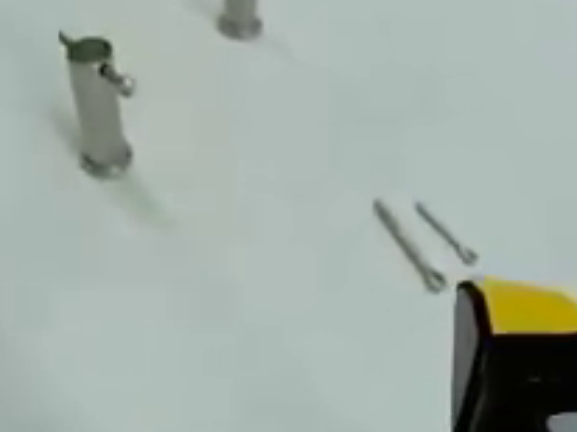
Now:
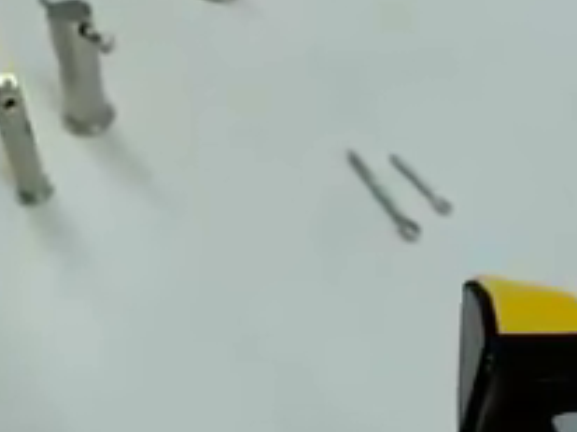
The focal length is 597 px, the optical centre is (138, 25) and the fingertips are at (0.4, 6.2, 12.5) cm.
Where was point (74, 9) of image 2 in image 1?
[94, 48]
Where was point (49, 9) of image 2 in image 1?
[69, 48]
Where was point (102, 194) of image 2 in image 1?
[119, 232]
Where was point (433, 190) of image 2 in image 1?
[460, 241]
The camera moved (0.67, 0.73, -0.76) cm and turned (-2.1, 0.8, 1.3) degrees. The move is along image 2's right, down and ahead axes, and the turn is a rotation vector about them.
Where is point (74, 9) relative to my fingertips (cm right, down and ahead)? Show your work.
In image 1: (94, 48)
Lens distortion: small
Without the rotation = (94, 48) rotated by (2.1, -0.8, -1.3) degrees = (86, 27)
Parallax in y = 27 - 9 = 18 px
Pixels from centre = 27 - 25 = 2 px
Depth = (focal length * move down - pixels from centre * move ahead) / parallax = (597 * 0.73 - 2 * (-0.76)) / 18 = (435.81 - (-1.52)) / 18 = 437.33 / 18 = 24.3 cm
Right of the camera = (x - centre x) * depth / focal length = (74 - 138) * 24.3 / 597 = -2.6 cm
Down from the camera = (y - centre y) * depth / focal length = (9 - 25) * 24.3 / 597 = -0.7 cm
Offset = (right, down, depth) - fingertips = (-2.6, -0.7, 24.3) - (0.4, 6.2, 12.5) = (-3.0, -6.9, 11.8) cm
Between the fingers? no
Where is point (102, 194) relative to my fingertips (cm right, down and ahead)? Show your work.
In image 1: (119, 232)
Lens distortion: too large to triangulate
Depth by eye: about 25.0 cm
Right of the camera: about -1.5 cm
Down from the camera: about 7.3 cm
Offset = (right, down, depth) - fingertips = (-1.5, 7.3, 25.0) - (0.4, 6.2, 12.5) = (-1.9, 1.1, 12.5) cm
Between the fingers? no
